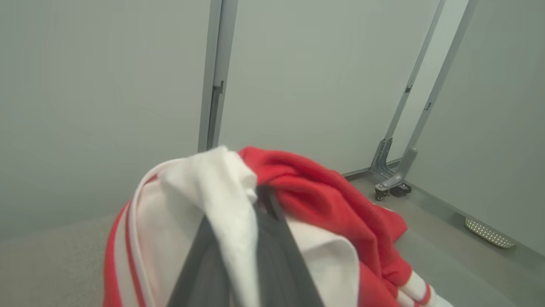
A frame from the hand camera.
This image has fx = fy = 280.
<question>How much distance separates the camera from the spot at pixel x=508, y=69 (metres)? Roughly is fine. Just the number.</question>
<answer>1.03</answer>
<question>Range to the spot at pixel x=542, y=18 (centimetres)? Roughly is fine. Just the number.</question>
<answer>93</answer>
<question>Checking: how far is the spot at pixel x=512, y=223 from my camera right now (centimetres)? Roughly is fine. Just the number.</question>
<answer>110</answer>
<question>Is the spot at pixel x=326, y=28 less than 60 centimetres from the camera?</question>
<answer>No.</answer>
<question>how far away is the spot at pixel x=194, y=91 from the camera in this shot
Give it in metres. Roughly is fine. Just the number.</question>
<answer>0.68</answer>
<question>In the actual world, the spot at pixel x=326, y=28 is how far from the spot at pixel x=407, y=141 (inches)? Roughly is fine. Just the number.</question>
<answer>32</answer>
